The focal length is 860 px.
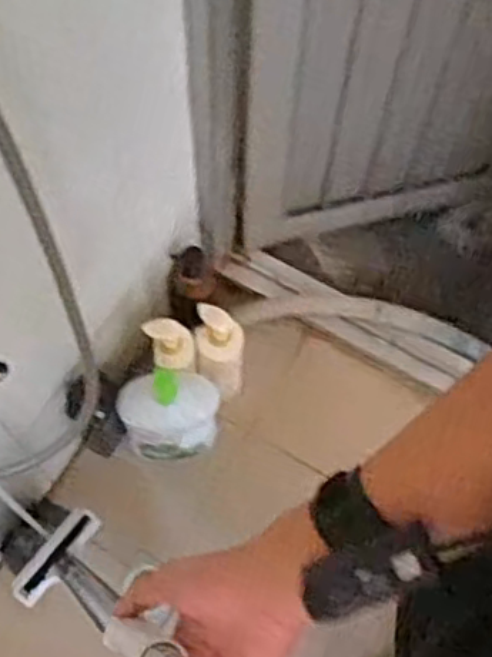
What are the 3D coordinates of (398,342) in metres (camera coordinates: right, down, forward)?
(0.297, 0.029, 1.687)

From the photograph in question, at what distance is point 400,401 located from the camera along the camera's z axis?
5.479ft

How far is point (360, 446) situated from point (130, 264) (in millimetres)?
570

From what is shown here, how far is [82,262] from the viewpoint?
1.347 metres

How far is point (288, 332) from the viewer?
1.685 meters

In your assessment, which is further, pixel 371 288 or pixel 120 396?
pixel 371 288

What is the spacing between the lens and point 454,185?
1.774m

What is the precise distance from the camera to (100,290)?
138.7cm

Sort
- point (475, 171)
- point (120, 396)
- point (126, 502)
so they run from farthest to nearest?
point (475, 171) → point (126, 502) → point (120, 396)

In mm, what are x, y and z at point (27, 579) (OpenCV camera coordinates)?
(-273, 315, 1061)

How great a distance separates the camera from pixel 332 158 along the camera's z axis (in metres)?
1.649

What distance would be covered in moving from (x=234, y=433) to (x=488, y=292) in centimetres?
68.4

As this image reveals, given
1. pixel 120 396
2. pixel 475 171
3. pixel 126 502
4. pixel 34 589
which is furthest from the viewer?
pixel 475 171

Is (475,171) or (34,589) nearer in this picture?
(34,589)

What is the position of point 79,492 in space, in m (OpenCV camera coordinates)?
(-0.301, 0.297, 1.539)

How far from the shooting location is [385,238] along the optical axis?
1864mm

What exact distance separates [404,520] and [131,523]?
114.3 cm

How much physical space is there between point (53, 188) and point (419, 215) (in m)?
0.881

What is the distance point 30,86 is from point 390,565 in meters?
0.867

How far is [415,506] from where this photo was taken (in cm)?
47.1

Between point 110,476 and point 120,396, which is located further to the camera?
point 110,476

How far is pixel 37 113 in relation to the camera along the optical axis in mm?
1153

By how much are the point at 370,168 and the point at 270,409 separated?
20.03 inches
